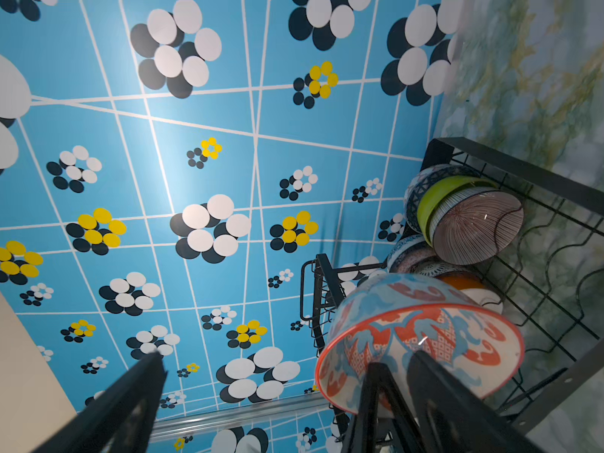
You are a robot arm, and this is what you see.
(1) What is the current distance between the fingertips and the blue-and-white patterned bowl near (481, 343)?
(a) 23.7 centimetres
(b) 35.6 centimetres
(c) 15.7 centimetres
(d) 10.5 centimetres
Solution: c
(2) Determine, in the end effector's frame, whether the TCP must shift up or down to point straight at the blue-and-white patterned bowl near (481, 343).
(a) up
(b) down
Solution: b
